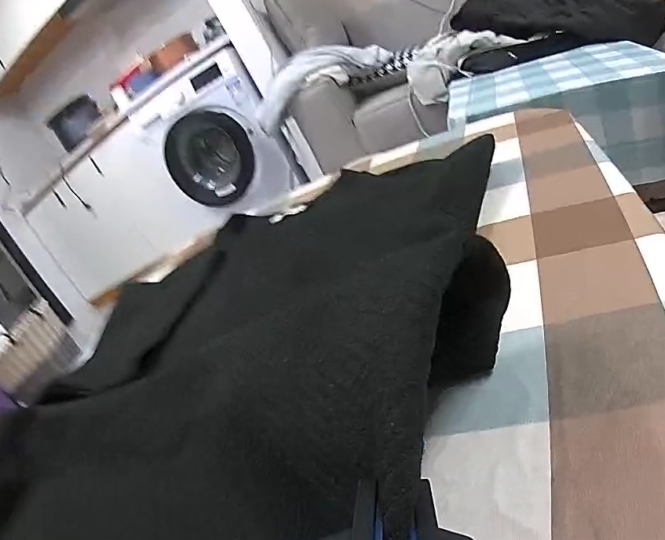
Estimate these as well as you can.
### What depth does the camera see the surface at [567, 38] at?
Depth: 146.6cm.

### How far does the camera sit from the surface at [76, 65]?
The depth is 267.4cm.

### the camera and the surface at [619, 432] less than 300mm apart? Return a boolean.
true

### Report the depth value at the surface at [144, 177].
Close to 247.2cm.

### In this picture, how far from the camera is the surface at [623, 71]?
Close to 99.3cm.

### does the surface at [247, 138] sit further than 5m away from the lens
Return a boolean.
false

